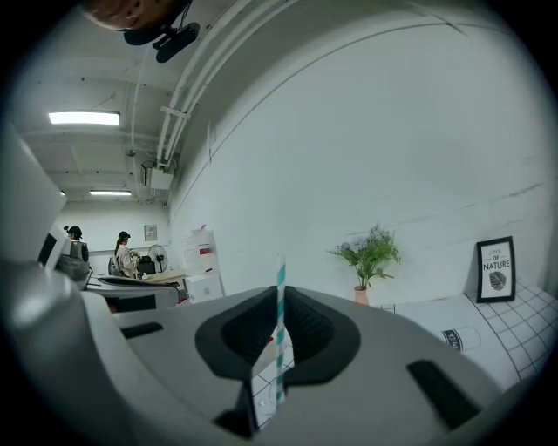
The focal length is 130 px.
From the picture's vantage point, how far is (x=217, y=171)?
1.26 meters

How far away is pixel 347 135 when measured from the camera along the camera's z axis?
0.49m

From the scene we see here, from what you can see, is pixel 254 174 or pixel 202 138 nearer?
pixel 254 174

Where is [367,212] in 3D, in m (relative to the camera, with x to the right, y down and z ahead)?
(0.338, -0.038, 0.462)

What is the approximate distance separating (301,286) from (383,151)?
2.387ft

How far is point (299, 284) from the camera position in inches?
25.93

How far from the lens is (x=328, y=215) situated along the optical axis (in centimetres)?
56.5

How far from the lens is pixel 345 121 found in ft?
1.59

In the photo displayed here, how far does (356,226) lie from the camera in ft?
1.61

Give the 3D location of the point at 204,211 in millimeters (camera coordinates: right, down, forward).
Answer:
(-952, -142, 1502)

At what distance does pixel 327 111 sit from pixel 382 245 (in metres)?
0.67

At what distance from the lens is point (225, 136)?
118.0 centimetres

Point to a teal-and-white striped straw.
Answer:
(280, 332)

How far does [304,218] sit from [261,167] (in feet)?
1.51

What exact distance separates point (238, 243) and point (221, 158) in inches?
35.41

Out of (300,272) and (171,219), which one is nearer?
(300,272)

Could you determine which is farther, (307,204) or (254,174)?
(254,174)

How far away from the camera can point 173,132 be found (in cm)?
140.7
